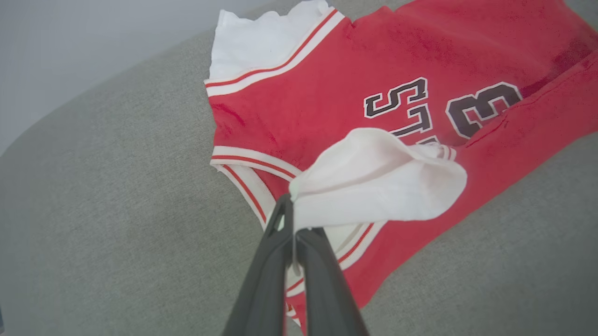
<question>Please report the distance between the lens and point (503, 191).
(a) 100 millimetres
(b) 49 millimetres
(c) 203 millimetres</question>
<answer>c</answer>
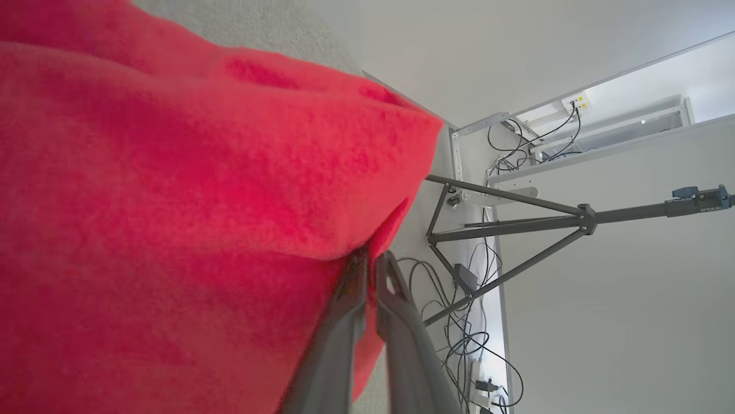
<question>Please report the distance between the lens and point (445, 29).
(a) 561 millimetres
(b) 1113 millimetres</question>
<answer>a</answer>
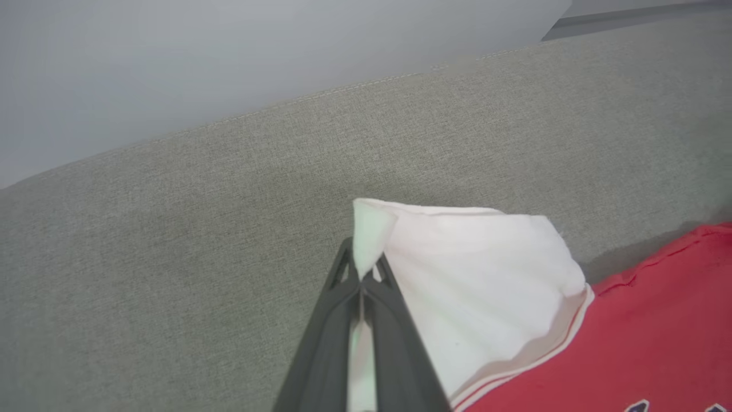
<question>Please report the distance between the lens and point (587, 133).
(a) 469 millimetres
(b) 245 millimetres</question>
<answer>b</answer>
